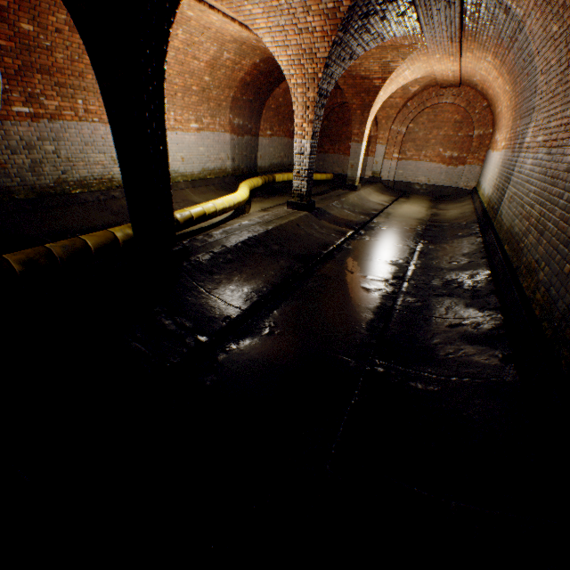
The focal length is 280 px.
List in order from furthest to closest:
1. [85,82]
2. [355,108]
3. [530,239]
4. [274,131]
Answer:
[274,131]
[355,108]
[85,82]
[530,239]

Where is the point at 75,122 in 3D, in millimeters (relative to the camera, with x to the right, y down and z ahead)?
(-5126, -3972, 6965)

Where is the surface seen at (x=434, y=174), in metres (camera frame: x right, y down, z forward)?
(7.77, -5.78, 14.84)

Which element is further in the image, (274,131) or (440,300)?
(274,131)

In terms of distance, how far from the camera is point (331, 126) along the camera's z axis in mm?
16641

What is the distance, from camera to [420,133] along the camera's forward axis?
14461 millimetres

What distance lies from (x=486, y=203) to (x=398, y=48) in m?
5.29

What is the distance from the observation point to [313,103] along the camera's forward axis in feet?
22.5

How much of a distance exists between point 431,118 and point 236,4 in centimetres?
1191

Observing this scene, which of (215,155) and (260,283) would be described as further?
(215,155)

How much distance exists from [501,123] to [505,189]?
17.1 feet

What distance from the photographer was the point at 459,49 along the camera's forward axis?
7859 millimetres

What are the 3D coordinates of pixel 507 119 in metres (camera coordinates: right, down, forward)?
(6.82, -5.07, 8.75)

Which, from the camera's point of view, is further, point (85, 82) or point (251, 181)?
point (251, 181)

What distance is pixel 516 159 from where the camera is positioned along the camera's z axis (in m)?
6.30

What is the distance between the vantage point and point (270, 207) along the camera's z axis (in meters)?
9.88

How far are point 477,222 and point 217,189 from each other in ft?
29.6

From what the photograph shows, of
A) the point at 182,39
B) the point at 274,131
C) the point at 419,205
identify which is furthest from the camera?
the point at 274,131

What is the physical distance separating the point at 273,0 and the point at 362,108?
614 cm

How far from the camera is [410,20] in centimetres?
643

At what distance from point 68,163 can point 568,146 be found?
9.65 meters

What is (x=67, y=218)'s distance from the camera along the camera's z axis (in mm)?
6863

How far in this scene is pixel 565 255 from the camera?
281 cm
